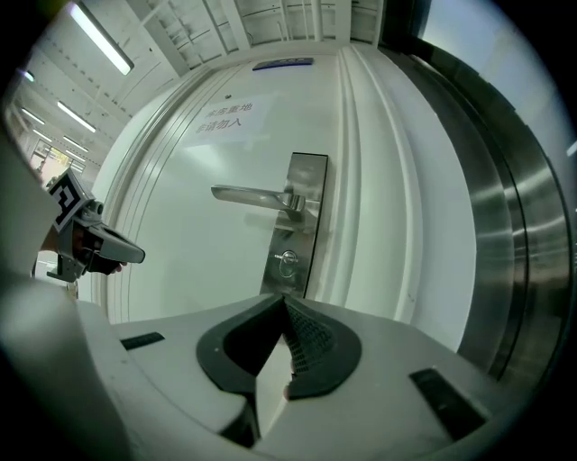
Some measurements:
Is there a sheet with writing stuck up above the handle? Yes, there is.
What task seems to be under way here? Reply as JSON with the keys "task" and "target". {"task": "approaching a door, probably to open it", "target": "door handle"}
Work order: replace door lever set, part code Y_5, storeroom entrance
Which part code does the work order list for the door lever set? The work order lists part code Y_5.
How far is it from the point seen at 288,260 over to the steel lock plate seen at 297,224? 59 millimetres
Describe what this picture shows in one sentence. A fisheye view from a gripper shows a white door with a metal lever handle and a paper sign, with a second gripper-like device at the left and ceiling lights above.
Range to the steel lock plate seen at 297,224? 215 millimetres
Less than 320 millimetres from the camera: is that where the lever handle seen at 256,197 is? Yep
